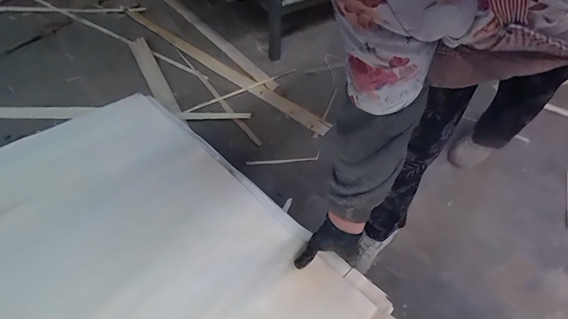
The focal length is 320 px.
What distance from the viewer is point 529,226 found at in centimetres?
99.0

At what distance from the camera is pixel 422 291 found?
2.766 feet

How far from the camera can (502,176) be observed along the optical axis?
107.8 centimetres

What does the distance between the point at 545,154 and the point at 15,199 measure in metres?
1.579

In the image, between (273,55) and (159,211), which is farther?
(273,55)

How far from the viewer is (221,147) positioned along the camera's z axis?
111.1 centimetres

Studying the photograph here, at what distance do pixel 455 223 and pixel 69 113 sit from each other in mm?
1365

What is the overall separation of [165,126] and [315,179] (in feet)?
1.542

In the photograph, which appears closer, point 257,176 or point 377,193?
point 377,193

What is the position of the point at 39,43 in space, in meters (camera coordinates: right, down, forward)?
(-1.094, -0.518, 1.460)

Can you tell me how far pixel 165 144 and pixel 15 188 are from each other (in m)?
0.307

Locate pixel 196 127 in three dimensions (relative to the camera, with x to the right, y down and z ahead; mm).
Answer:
(-312, -115, 1165)

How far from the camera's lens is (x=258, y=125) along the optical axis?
45.11 inches

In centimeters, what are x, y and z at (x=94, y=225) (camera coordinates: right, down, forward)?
(-39.1, 13.7, 67.5)

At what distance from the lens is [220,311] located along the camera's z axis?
1.866 feet

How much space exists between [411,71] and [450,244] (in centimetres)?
78.2

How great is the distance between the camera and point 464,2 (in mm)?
235

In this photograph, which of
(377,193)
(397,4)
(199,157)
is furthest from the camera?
(199,157)

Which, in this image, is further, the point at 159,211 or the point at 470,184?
the point at 470,184

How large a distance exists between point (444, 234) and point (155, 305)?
787 millimetres

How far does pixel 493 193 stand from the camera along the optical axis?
104.2cm

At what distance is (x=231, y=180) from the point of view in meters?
0.812

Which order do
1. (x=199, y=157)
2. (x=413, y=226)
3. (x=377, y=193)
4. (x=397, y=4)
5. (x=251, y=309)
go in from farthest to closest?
(x=413, y=226) > (x=199, y=157) > (x=251, y=309) > (x=377, y=193) > (x=397, y=4)
